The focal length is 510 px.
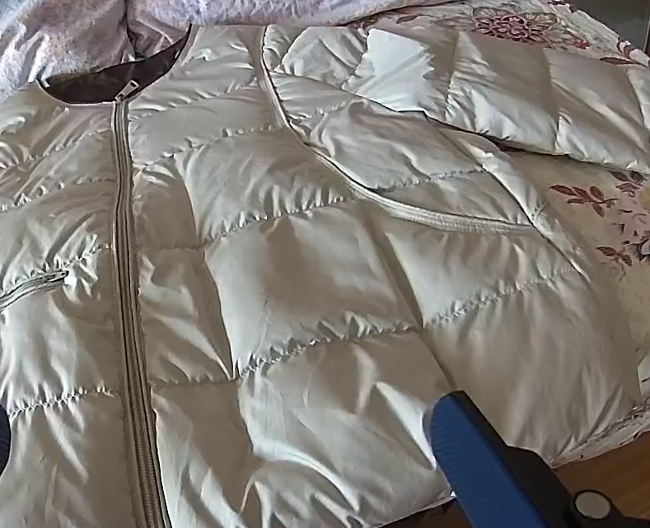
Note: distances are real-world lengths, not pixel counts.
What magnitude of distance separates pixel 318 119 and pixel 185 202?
0.13 m

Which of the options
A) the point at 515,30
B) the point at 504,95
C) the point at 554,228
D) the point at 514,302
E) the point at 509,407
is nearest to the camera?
the point at 509,407

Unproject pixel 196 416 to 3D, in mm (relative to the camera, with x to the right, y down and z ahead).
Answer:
(-62, 77, 239)

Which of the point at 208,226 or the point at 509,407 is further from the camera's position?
the point at 208,226

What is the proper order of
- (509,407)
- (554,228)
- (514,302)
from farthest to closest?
(554,228)
(514,302)
(509,407)

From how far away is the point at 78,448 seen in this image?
0.21 metres

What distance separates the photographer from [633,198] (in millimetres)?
353

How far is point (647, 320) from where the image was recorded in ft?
0.93

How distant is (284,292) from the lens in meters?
0.28

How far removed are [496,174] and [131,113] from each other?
1.127 ft

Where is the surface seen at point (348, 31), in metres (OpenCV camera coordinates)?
(0.034, -0.249, 0.510)

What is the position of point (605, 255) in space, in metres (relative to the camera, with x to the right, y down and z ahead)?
(0.200, -0.005, 0.320)

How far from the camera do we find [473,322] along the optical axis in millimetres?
267

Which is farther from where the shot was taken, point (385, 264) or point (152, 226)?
point (152, 226)

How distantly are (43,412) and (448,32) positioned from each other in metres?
0.49

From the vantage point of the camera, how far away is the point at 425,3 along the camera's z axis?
0.59m

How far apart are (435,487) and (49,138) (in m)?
0.47

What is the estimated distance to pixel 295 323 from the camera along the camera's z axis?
267 millimetres

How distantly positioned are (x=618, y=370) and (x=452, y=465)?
0.19 m

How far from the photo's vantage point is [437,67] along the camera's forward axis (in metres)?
0.40

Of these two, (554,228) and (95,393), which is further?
(554,228)

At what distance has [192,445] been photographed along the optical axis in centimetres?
22.6

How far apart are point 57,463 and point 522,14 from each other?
2.275ft
